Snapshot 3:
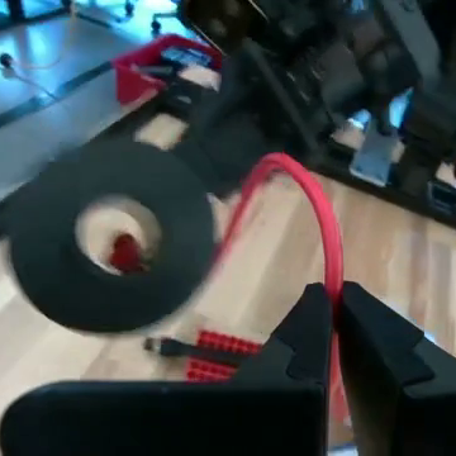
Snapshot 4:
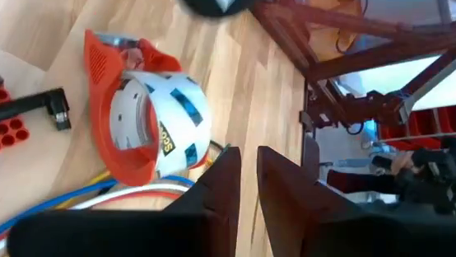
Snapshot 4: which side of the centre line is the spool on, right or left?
left
